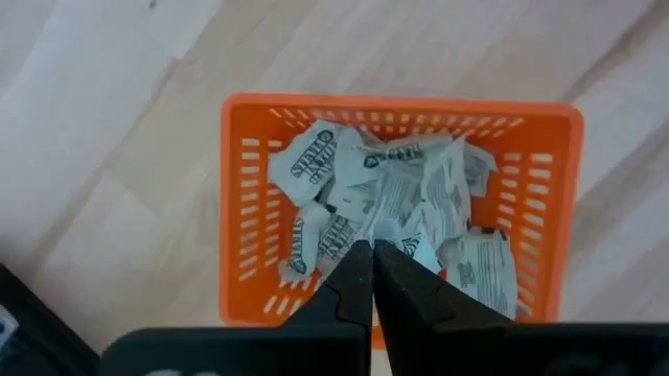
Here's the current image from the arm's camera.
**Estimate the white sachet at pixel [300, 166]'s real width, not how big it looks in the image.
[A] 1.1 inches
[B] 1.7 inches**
[A]

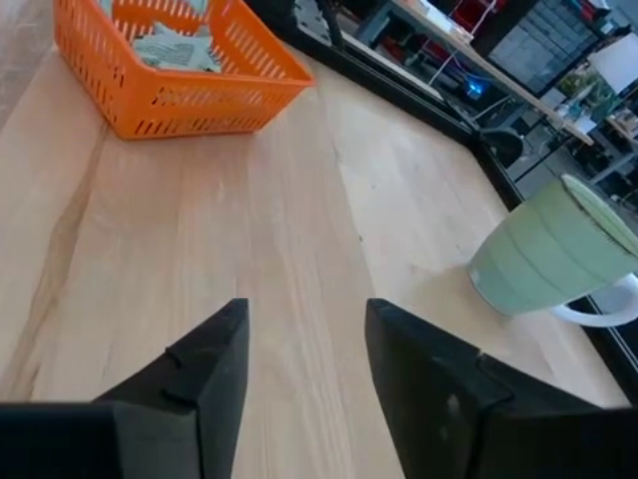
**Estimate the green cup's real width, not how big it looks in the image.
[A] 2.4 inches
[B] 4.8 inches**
[B]

